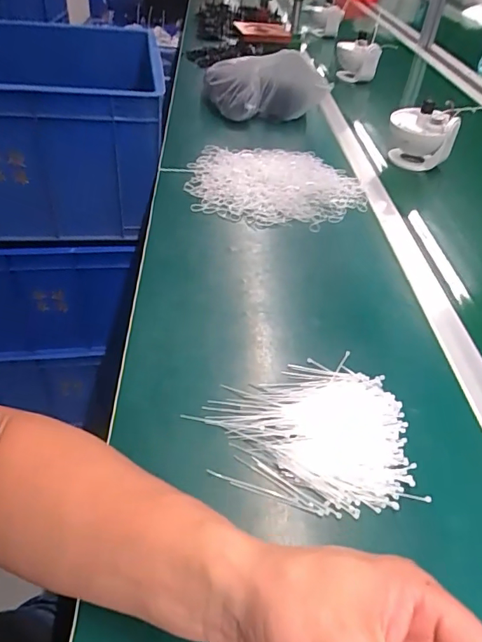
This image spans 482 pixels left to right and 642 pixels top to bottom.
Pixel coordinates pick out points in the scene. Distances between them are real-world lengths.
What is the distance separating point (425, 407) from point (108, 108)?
658 millimetres

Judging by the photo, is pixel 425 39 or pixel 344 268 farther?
pixel 425 39

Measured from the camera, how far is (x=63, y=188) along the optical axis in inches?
33.92

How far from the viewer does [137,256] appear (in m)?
0.948

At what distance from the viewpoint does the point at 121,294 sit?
3.294 feet

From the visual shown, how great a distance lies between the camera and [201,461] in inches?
16.02

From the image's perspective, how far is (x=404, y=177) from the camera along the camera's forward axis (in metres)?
0.974

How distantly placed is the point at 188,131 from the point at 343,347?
2.510ft

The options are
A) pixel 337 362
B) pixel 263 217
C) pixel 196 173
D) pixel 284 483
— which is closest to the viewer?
pixel 284 483

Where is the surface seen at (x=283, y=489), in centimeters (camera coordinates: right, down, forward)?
(3.5, 13.8, 39.0)

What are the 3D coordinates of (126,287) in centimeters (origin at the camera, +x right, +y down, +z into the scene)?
(-23.9, -7.0, 99.0)

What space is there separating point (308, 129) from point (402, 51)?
3.056 feet

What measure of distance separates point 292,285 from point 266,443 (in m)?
0.241

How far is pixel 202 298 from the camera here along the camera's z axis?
569mm

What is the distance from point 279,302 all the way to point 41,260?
569 millimetres

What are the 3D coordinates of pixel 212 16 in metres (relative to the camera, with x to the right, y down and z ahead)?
(-0.104, -1.114, 1.739)

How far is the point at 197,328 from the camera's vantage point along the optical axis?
535 millimetres

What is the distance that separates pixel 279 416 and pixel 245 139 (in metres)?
0.793

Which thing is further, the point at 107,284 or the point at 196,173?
the point at 107,284

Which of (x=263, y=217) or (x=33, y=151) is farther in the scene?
(x=33, y=151)

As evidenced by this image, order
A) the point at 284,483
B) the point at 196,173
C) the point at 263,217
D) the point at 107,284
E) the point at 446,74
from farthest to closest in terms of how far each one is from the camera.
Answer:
1. the point at 446,74
2. the point at 107,284
3. the point at 196,173
4. the point at 263,217
5. the point at 284,483

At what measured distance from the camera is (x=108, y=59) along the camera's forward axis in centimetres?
105.4

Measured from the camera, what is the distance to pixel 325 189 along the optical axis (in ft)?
2.562
